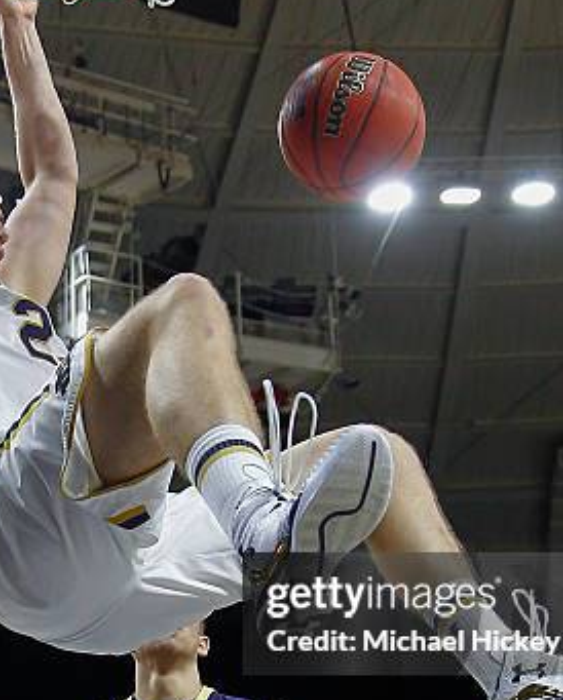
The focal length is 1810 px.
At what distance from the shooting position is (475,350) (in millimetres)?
22269

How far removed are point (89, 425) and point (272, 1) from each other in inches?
601

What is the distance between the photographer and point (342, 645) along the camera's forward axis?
2389 centimetres

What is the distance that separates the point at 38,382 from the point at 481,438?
19276 mm

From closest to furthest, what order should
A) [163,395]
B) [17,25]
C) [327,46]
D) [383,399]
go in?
[163,395] → [17,25] → [327,46] → [383,399]

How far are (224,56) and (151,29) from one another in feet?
2.77

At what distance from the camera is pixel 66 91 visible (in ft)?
56.5

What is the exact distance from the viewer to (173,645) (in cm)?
551

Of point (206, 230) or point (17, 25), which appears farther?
point (206, 230)

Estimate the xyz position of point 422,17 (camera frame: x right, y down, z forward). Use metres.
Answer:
(1.47, -3.48, 19.11)

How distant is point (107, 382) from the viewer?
3.78 m

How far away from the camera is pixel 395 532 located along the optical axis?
3.83 m

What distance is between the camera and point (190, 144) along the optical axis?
18.5 m

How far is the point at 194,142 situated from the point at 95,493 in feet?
46.4

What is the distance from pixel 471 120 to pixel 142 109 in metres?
4.11

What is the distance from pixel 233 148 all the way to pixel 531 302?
4.43m

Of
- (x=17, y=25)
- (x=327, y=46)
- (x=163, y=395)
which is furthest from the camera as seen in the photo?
(x=327, y=46)

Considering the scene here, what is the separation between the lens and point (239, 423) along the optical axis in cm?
354

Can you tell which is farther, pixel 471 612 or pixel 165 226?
pixel 165 226

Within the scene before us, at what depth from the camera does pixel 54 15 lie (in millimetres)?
18592

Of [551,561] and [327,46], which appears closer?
[327,46]

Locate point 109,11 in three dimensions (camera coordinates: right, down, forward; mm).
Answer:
(-1742, -3440, 18477)

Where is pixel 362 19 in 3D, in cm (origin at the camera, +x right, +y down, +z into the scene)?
(85, -348, 1918)
